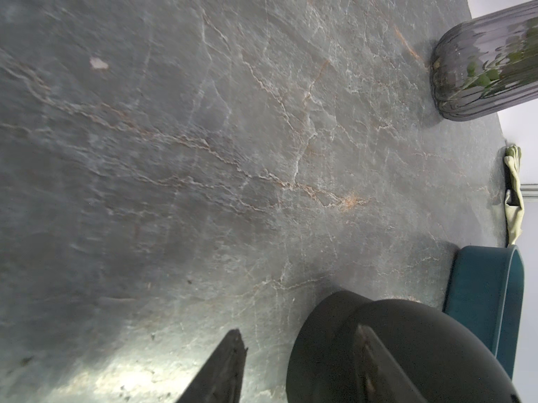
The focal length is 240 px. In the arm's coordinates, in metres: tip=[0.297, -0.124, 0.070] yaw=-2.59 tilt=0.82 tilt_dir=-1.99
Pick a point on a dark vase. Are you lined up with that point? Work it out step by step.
Dark vase: at (525, 51)
Spot straight below the gripper: (231, 299)
Offset right in the picture ≈ 0.262 m
Offset up in the picture ≈ 0.185 m
Picture right, in the arm's axes = (cos(yaw), sin(yaw)) = (cos(-2.59), sin(-2.59)) = (-0.852, -0.524)
Picture up, in the arm's axes = (-sin(yaw), cos(yaw)) = (0.524, -0.852)
Move = offset right × picture right + offset up × picture up = 0.262 × (-0.852, -0.524) + 0.185 × (0.524, -0.852) = (-0.126, -0.295) m
Target = tip + move = (0.297, -0.124) + (-0.126, -0.295) = (0.171, -0.419) m
Length of the move = √((-0.126)² + (-0.295)²) = 0.321 m
Lined up (within 0.02 m)? 0.321 ≥ 0.02, so no
